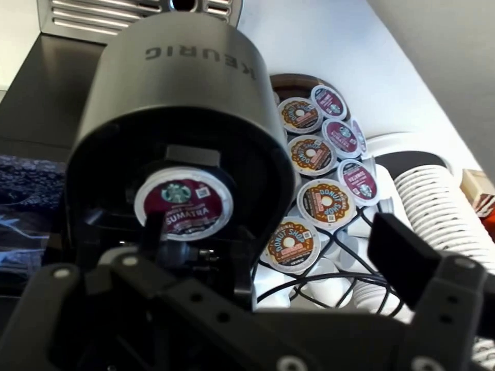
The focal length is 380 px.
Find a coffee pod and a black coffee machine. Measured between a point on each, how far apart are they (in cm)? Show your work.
Coffee pod: at (193, 201), depth ≈ 19.0 cm
Black coffee machine: at (182, 67), depth ≈ 17.6 cm
Difference in the image plane ≈ 6.3 cm
Depth difference = 19.0 - 17.6 = 1.4 cm
Distance = √(difference in the image plane² + depth difference²) = √(6.3² + 1.4²) = 6.5 cm
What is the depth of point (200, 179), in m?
0.180
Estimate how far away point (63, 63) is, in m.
0.365
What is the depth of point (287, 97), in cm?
45.1
